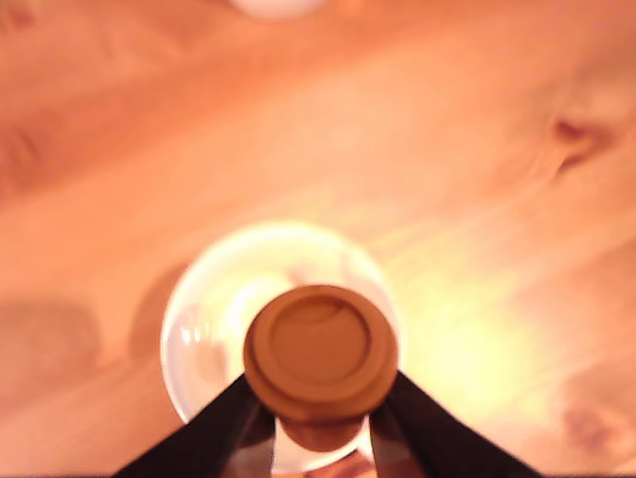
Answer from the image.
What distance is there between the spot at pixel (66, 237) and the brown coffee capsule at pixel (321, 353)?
20.4 centimetres

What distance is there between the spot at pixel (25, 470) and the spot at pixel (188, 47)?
21.3 centimetres

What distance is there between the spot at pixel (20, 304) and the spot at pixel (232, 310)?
9.8 centimetres

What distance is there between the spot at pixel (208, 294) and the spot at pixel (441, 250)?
11.9 centimetres

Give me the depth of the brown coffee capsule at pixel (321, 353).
9.4 centimetres

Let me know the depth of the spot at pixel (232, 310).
24.8 centimetres

